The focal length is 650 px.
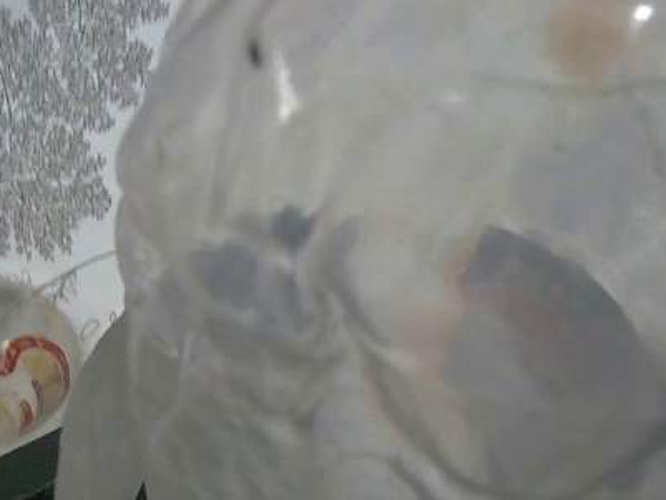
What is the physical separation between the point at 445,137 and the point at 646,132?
0.08 m

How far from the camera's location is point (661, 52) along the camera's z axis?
264 mm

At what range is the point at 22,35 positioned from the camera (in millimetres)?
251

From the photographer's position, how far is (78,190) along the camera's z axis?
245mm

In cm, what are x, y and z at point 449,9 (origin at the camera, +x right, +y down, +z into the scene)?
(4.7, -9.6, 26.6)

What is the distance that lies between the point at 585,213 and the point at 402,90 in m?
0.09

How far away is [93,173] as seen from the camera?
0.25 m

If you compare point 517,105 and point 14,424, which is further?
point 517,105

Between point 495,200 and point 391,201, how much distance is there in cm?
4.0

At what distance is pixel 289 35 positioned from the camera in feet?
0.85

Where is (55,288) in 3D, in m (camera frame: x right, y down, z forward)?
(-0.101, 0.014, 0.240)

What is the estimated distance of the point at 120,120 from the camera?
249mm

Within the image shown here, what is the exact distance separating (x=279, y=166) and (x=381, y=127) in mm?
42

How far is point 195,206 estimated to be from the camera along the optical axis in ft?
0.79

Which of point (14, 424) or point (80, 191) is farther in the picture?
point (80, 191)

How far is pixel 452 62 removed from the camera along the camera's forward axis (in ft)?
0.86

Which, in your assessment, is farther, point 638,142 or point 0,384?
point 638,142

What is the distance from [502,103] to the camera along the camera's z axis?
25.8 centimetres

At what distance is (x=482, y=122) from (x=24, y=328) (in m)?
0.19

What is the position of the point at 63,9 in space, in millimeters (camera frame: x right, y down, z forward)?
(-101, -90, 253)

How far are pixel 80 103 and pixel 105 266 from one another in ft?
0.20
